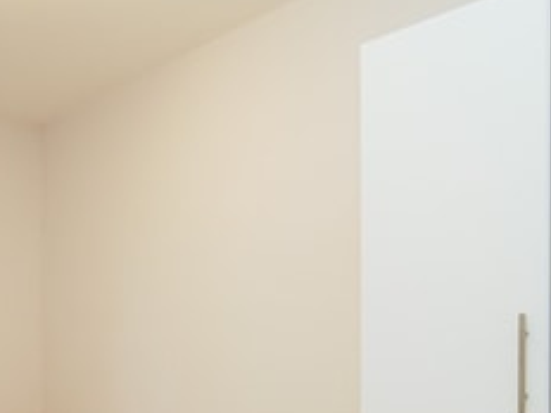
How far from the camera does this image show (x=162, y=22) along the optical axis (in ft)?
9.74

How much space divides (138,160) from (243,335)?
140cm

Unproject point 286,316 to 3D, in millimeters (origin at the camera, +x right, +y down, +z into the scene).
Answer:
(22, 563, 2680)

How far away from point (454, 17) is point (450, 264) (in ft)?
2.12

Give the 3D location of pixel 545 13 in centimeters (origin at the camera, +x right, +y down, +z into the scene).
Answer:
(59, -42, 154)

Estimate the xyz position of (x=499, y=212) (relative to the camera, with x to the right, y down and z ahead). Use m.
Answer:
(0.52, 0.04, 1.51)

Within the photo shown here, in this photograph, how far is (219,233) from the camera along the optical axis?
119 inches

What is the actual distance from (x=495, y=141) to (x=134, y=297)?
2475mm

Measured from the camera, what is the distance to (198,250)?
311 cm

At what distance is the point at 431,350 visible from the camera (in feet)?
5.02

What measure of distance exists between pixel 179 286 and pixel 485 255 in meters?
2.03

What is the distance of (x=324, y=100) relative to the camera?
9.01ft

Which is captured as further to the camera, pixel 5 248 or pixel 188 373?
pixel 5 248

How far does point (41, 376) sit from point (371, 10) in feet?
11.0

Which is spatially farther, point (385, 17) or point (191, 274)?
point (191, 274)

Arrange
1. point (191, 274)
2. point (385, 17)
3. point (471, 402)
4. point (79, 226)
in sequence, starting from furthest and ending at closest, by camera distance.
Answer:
point (79, 226) → point (191, 274) → point (385, 17) → point (471, 402)

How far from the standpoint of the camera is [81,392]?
11.8 feet

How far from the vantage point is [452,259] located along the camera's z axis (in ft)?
5.06

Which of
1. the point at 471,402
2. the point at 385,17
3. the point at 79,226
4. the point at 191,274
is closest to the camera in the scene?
the point at 471,402

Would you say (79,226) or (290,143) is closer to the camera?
(290,143)

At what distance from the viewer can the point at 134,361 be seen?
10.9 feet

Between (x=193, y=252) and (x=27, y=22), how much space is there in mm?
1489

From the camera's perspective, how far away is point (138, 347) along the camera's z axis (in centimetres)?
331
